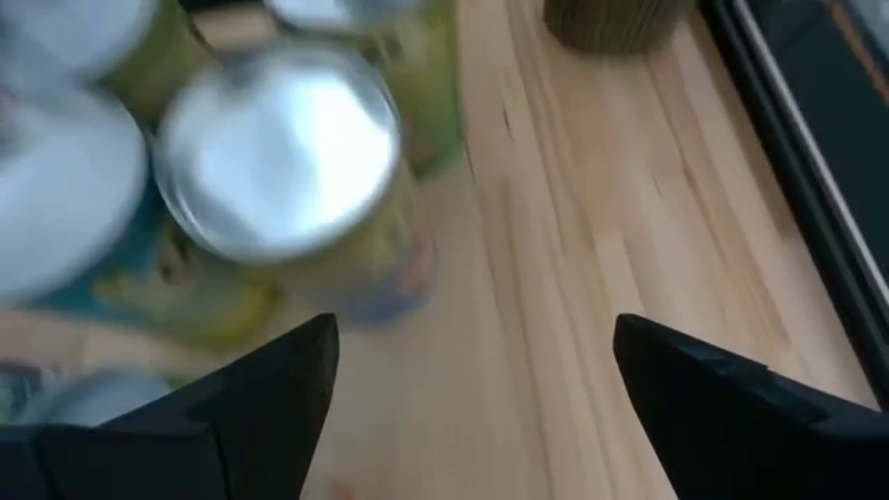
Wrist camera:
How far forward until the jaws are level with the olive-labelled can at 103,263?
0.7 in

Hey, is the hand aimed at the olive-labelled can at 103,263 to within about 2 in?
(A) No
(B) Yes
A

